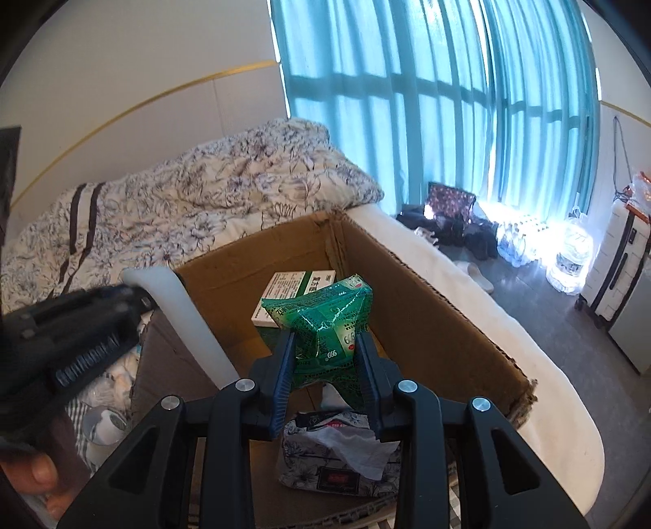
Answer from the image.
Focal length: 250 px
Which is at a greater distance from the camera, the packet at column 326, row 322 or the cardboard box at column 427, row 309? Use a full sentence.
Between the packet at column 326, row 322 and the cardboard box at column 427, row 309, the greater distance from the camera belongs to the cardboard box.

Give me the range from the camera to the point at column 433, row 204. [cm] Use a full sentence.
In this image, the depth of the point at column 433, row 204 is roughly 167.4 centimetres.

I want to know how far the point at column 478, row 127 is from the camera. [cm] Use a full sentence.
Looking through the camera, the point at column 478, row 127 is about 141.7 centimetres away.

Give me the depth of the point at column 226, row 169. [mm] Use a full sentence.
From the lens, the point at column 226, row 169 is about 635 millimetres away.

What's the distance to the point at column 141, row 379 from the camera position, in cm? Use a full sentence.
The point at column 141, row 379 has a depth from the camera of 14.4 centimetres.

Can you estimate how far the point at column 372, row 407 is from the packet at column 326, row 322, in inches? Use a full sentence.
Between the packet at column 326, row 322 and the point at column 372, row 407, the distance is 2.0 inches.

